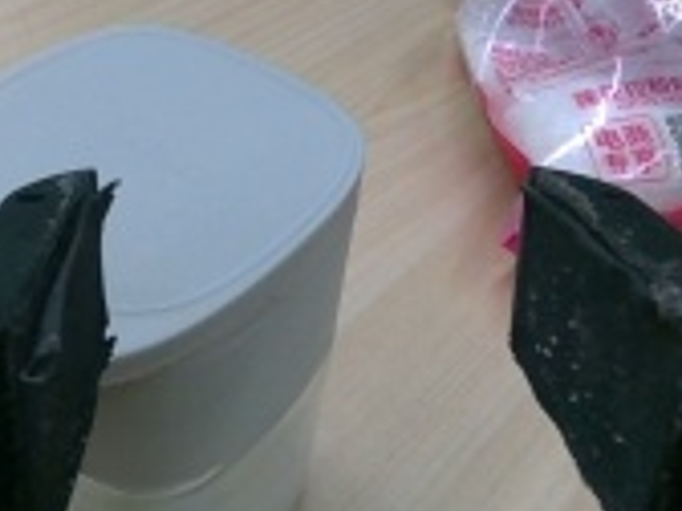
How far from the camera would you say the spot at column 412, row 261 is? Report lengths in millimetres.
310 millimetres.

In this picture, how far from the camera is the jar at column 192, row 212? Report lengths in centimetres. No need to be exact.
15 centimetres.

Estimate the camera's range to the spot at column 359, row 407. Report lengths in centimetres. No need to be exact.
26 centimetres.

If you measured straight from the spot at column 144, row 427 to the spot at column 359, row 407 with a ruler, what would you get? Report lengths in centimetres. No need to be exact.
12 centimetres.

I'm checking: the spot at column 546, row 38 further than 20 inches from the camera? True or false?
False.

